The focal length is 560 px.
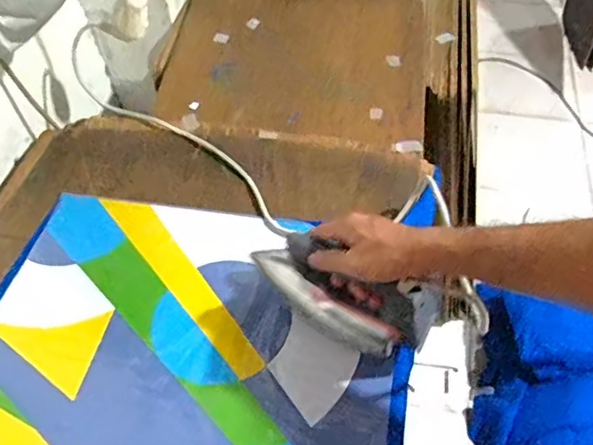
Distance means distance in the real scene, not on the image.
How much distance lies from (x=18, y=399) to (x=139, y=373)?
13.4 centimetres

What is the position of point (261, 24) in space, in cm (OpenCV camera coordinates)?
(-6.2, -36.5, 106.8)

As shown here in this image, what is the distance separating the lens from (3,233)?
2.682 ft

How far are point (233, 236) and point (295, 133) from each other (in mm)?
235

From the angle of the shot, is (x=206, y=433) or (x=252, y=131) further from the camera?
(x=252, y=131)

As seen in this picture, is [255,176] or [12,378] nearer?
[12,378]

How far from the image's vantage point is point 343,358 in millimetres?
643

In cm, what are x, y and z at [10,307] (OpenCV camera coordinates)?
(-35.9, 10.8, 72.3)

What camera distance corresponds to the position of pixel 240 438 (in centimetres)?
60.1

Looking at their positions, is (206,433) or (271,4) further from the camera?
(271,4)

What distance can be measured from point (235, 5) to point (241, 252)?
582mm

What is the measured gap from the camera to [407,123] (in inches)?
35.89

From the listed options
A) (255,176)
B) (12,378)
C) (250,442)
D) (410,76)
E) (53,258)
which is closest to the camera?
(250,442)

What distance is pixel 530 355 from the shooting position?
1313mm

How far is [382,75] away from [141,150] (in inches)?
16.83

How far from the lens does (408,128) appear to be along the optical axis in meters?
0.906

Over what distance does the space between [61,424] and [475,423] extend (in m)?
1.081

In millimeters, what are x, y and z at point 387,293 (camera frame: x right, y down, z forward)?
(94, 73, 567)

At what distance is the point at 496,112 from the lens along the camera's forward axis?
209.1 centimetres

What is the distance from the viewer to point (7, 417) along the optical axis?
63.2cm

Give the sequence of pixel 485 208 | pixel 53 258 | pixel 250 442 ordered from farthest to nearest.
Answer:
pixel 485 208 > pixel 53 258 > pixel 250 442

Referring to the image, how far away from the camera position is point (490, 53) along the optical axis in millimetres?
2373

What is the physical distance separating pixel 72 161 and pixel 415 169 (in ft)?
1.732
